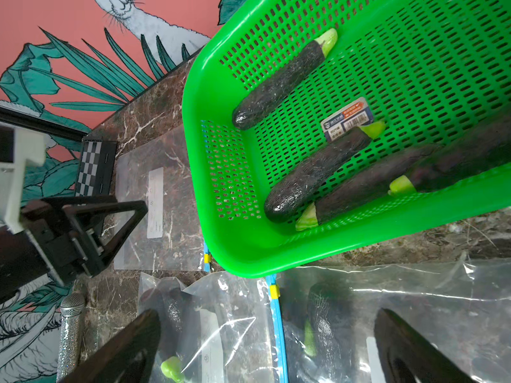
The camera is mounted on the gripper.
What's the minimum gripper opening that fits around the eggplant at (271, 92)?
1.2 inches.

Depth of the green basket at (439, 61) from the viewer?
8.6 inches.

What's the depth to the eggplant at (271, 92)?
11.4 inches.

